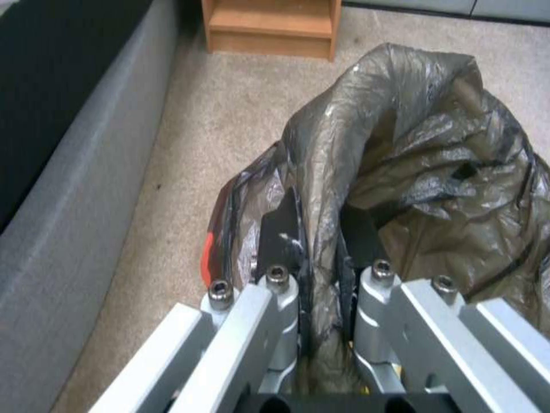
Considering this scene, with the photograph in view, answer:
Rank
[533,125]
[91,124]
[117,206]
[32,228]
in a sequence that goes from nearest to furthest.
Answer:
[32,228] < [91,124] < [117,206] < [533,125]

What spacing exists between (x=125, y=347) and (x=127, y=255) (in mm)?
136

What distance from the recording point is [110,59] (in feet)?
1.570

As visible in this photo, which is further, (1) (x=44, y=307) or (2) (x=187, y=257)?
(2) (x=187, y=257)

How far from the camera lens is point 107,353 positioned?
44.2 centimetres

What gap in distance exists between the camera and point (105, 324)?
46.6cm

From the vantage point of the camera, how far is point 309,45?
86.3 cm

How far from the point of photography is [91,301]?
448 millimetres

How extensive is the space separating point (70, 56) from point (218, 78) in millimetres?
466

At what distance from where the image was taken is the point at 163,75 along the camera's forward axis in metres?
0.722

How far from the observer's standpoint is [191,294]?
19.28 inches

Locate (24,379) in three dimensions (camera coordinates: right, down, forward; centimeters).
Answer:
(-30.6, 15.7, 34.0)

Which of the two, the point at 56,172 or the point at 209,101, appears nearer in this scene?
the point at 56,172

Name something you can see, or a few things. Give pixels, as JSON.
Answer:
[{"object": "brownish liner", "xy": [424, 144]}]

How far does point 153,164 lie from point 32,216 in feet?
1.024

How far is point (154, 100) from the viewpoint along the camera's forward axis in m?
0.664

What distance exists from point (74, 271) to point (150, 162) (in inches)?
11.21

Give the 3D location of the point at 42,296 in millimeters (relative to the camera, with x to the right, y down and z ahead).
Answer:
(-294, 84, 352)
